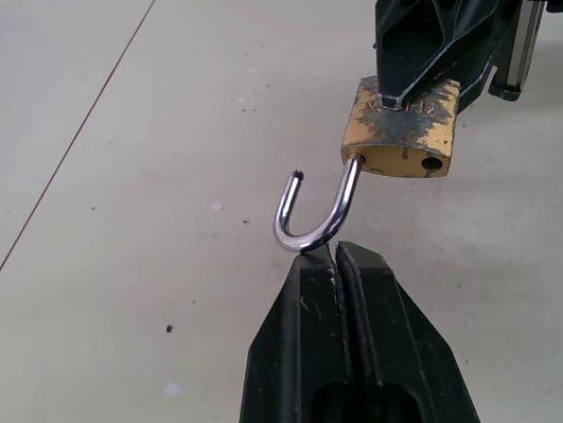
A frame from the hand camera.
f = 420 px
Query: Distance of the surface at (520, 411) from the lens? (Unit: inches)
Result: 5.8 in from the camera.
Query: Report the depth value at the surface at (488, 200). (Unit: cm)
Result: The surface at (488, 200) sits about 21.0 cm away.
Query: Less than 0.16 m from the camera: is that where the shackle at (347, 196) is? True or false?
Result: True.
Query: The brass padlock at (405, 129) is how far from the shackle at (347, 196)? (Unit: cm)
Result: Estimated: 2.0 cm.
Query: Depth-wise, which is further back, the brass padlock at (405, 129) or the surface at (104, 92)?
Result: the surface at (104, 92)
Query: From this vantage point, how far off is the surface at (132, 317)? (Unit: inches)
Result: It's about 7.2 in away.
